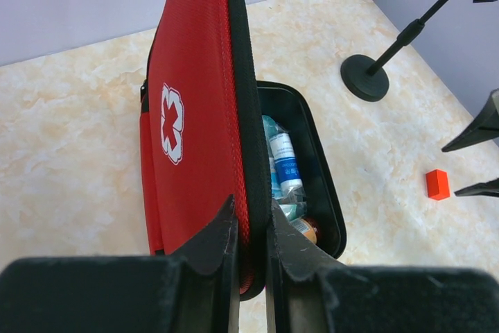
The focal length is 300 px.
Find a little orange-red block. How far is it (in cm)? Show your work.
Location: (438, 184)
Edge pixels: (436, 169), (439, 199)
Apparent span = √((439 - 436)² + (199 - 169)²) = 30 px
Actual span ≈ 5.6 cm
Depth = focal length × actual span / apparent span = 300 × 5.6 / 30 = 56.0 cm
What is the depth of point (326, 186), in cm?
38.7
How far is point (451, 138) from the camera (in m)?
0.645
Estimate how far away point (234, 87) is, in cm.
12.2
